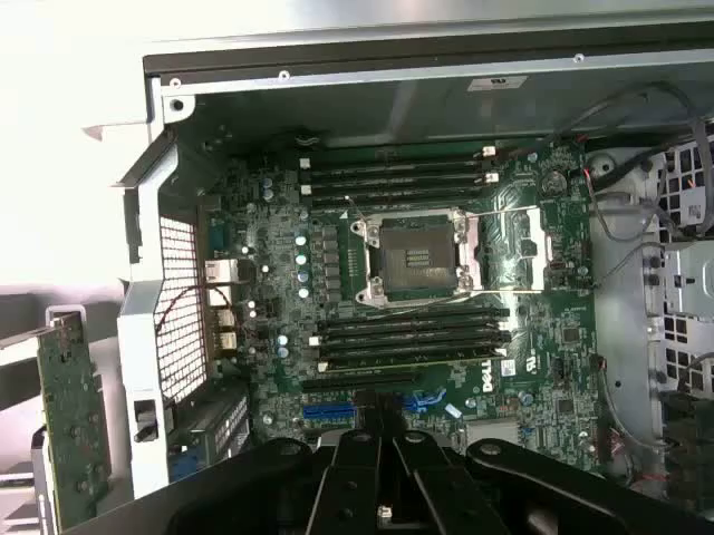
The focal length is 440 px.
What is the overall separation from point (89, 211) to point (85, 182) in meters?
0.025

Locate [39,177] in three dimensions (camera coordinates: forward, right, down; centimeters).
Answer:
(36.4, -26.5, -8.0)

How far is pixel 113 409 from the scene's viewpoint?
366 millimetres

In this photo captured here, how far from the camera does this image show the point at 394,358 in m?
0.352

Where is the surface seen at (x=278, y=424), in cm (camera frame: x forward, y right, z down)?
(35.3, -6.2, 12.2)

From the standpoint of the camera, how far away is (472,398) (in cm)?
35.5

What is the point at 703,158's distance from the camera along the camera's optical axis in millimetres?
275

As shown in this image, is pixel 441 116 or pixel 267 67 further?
pixel 441 116

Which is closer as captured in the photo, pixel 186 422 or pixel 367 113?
pixel 186 422

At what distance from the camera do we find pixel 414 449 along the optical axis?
0.341 feet

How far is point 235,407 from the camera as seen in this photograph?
0.308m

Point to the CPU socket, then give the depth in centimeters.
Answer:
(415, 259), 35.0 centimeters

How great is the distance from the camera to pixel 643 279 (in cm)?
37.2

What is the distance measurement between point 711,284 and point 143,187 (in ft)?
1.117

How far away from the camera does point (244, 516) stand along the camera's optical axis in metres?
0.089

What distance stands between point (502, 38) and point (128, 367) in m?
0.230

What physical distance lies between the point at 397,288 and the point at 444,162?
107mm

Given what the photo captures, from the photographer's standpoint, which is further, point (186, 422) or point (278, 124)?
point (278, 124)
